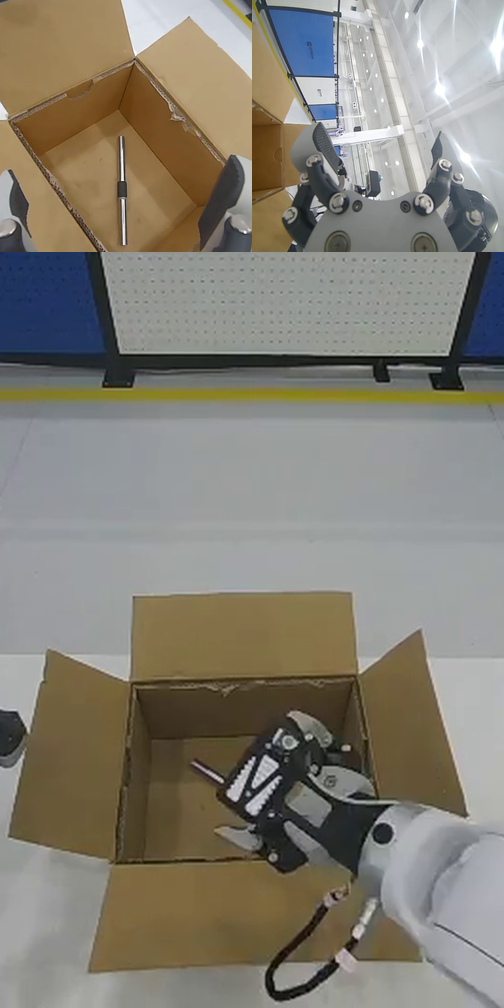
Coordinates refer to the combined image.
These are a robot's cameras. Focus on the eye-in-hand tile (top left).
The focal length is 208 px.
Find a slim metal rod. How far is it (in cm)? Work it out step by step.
Pixel: (122, 218)
Edges: (121, 135), (123, 245)
Span in pixels = sqrt((123 - 121)**2 + (245 - 135)**2) = 110 px
True span ~ 21.7 cm
Distance from the camera = focal length * true span / span in pixels = 208 * 21.7 / 110 = 41.0 cm
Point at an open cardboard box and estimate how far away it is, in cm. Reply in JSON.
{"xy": [155, 123], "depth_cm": 40.8}
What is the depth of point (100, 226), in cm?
39.7
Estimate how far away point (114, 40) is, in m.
0.328
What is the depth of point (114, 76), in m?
0.360
